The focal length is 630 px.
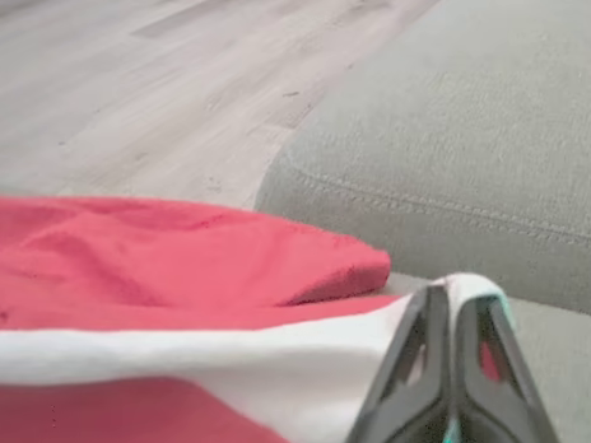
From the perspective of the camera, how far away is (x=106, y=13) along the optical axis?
76.34 inches

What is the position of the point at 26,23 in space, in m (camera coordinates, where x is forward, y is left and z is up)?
(1.908, 0.702, 0.528)

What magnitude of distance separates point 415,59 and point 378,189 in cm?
18.7

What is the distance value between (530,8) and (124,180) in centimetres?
75.9

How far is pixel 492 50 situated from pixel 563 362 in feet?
1.260

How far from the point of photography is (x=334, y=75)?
148.1cm

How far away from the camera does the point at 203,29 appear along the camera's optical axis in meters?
1.776

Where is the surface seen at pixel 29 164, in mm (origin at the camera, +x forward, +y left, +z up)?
(1242, 454, 97)

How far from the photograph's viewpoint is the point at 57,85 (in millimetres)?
1520

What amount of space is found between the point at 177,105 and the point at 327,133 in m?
0.955

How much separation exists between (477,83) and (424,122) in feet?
0.240

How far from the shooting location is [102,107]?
4.640 ft

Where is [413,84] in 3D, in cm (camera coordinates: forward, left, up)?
(52.3, -9.8, 11.5)

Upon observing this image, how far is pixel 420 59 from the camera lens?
57.0cm

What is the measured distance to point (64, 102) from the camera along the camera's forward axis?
1448 millimetres

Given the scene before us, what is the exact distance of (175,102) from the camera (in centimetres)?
141.3

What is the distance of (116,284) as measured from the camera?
281 millimetres
